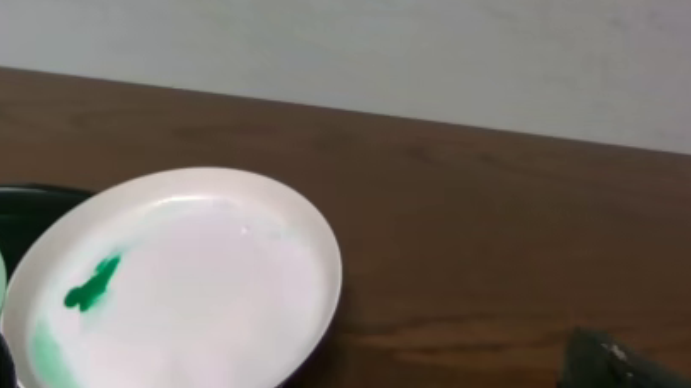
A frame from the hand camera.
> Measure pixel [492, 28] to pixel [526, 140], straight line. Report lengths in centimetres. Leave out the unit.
13.0
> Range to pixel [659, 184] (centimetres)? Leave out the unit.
56.1
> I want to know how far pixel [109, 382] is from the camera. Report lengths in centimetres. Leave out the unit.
27.1
